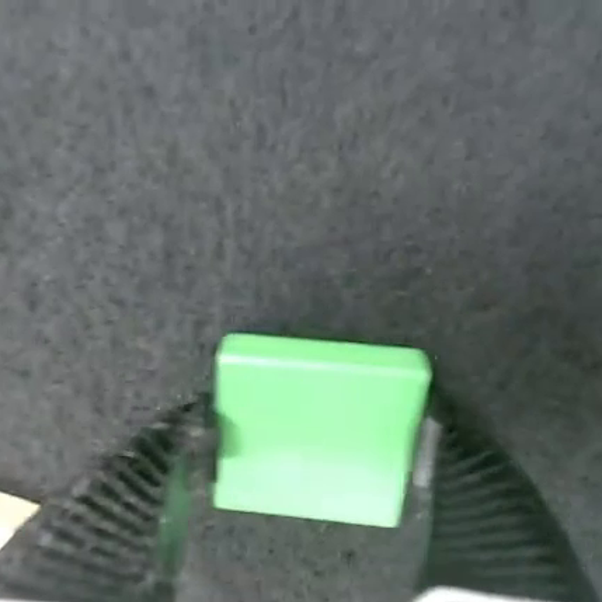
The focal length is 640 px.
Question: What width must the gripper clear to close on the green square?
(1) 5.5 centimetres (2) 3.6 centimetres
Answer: 2

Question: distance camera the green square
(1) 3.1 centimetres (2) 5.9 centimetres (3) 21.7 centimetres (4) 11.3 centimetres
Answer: 4

